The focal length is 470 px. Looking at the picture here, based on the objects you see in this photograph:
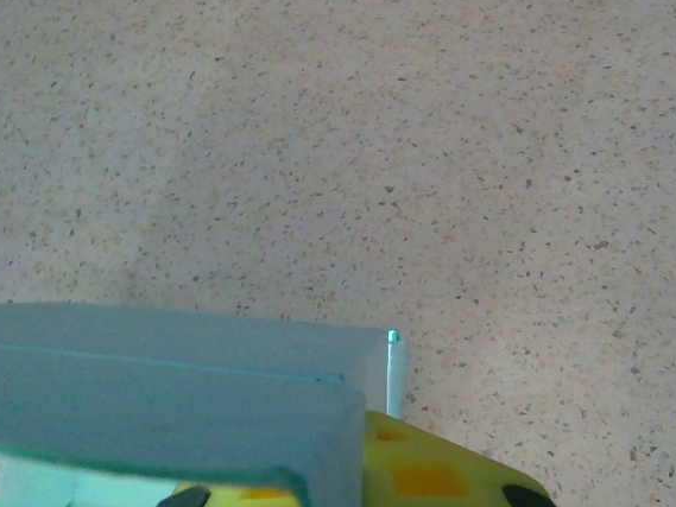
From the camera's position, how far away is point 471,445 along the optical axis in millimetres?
202

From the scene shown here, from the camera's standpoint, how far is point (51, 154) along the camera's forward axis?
271 mm

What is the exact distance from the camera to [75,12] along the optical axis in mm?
305

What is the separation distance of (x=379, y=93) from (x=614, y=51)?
13.6 cm

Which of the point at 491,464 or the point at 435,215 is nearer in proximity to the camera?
the point at 491,464

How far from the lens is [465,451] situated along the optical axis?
73 millimetres

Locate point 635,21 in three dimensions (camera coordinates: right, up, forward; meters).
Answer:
(0.172, 0.134, 0.266)

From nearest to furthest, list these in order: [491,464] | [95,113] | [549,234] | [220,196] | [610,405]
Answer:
[491,464] → [610,405] → [549,234] → [220,196] → [95,113]

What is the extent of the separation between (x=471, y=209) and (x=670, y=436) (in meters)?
0.135

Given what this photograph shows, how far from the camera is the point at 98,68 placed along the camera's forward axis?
28.8 cm

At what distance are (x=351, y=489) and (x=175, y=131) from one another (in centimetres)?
24.9

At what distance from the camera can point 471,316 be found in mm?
221

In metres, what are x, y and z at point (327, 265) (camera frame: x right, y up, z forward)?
(-0.005, -0.006, 0.235)

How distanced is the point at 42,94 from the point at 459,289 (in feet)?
0.890

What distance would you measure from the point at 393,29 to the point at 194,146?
137mm

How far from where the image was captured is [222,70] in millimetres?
280

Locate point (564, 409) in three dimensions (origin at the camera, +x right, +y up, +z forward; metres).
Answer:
(0.102, -0.070, 0.204)

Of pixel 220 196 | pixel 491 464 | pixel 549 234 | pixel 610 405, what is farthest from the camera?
pixel 220 196

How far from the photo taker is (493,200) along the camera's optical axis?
0.239m

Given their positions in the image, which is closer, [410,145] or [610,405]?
[610,405]

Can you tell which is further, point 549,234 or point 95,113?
point 95,113

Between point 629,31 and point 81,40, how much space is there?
330 millimetres

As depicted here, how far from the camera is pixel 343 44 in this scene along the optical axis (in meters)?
0.278
